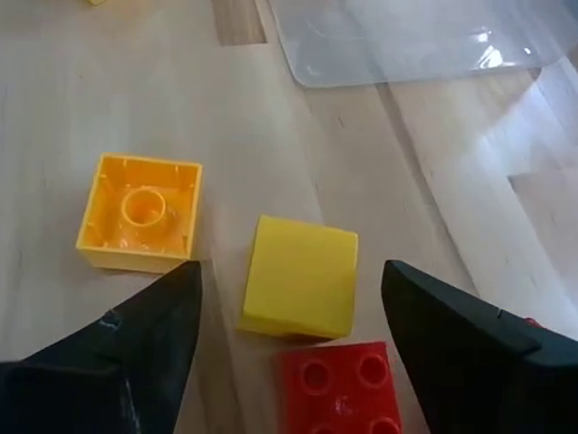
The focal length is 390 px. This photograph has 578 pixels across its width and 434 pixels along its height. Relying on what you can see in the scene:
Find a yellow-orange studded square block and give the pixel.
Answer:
[136, 210]

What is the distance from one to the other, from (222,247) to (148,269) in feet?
0.09

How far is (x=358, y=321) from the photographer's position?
0.454ft

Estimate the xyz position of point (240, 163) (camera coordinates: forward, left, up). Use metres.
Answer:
(0.154, 0.019, 0.021)

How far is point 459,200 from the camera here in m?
0.17

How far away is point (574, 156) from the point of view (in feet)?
0.62

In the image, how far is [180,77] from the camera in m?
0.16

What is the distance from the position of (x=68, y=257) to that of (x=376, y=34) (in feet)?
0.57

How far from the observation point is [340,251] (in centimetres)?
11.4

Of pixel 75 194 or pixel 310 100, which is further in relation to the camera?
pixel 310 100

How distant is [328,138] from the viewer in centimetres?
16.7

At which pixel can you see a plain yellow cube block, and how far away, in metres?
(301, 276), 0.109 metres

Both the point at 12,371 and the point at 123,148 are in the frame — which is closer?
the point at 12,371

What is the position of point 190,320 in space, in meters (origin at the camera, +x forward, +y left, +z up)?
(0.089, 0.023, -0.024)

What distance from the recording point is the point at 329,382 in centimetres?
10.7

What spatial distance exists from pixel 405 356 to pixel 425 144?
10.8cm

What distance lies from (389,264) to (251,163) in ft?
0.24

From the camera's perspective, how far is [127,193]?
0.12 m

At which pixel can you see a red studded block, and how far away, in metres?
[347,385], 0.107 metres

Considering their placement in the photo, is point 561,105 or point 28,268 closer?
point 28,268
